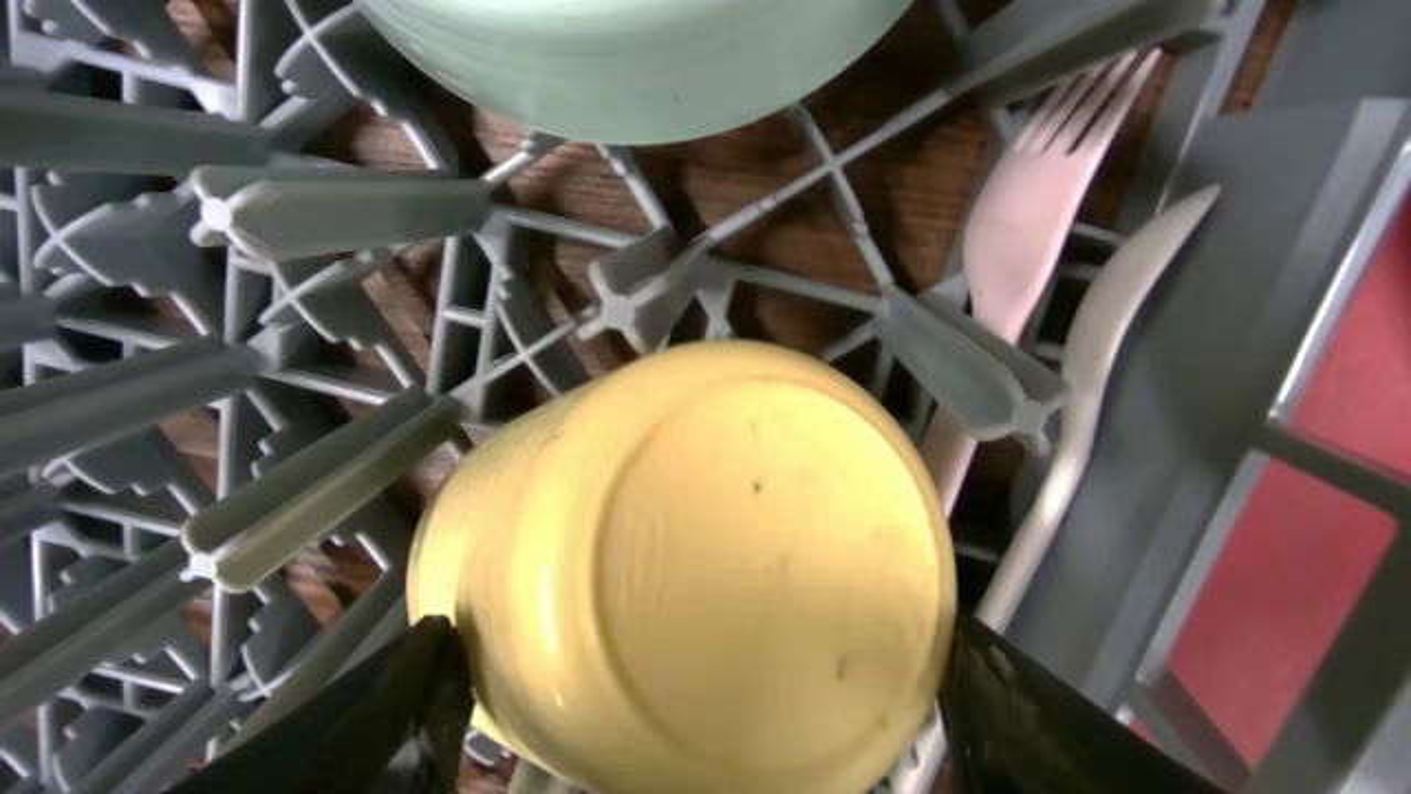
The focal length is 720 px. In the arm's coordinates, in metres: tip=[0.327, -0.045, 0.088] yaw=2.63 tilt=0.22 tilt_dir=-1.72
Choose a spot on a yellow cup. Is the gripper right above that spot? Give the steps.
Yellow cup: pixel (684, 563)
Going straight down, the gripper lands at: (700, 652)
Error right in the picture ≈ 0.000 m
Error up in the picture ≈ 0.018 m
Picture right, in the arm's axes = (cos(yaw), sin(yaw)) = (cos(2.63), sin(2.63)) = (-0.872, 0.490)
Picture up, in the arm's axes = (-sin(yaw), cos(yaw)) = (-0.490, -0.872)
Move = error right * picture right + error up * picture up = 0.000 * (-0.872, 0.490) + 0.018 * (-0.490, -0.872) = (-0.009, -0.016) m
Target = tip + move = (0.327, -0.045) + (-0.009, -0.016) = (0.318, -0.061) m
Distance to move = sqrt((-0.009)^2 + (-0.016)^2) = 0.018 m
Lined up (within 0.02 m)? 0.018 < 0.02, so yes
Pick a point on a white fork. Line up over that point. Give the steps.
White fork: pixel (1030, 197)
Going straight down, the gripper lands at: (700, 652)
Error right in the picture ≈ 0.060 m
Error up in the picture ≈ 0.060 m
Picture right, in the arm's axes = (cos(yaw), sin(yaw)) = (cos(2.63), sin(2.63)) = (-0.872, 0.490)
Picture up, in the arm's axes = (-sin(yaw), cos(yaw)) = (-0.490, -0.872)
Move = error right * picture right + error up * picture up = 0.060 * (-0.872, 0.490) + 0.060 * (-0.490, -0.872) = (-0.082, -0.023) m
Target = tip + move = (0.327, -0.045) + (-0.082, -0.023) = (0.245, -0.068) m
Distance to move = sqrt((-0.082)^2 + (-0.023)^2) = 0.085 m
Lined up before the move (within 0.02 m)? 0.085 >= 0.02, so no
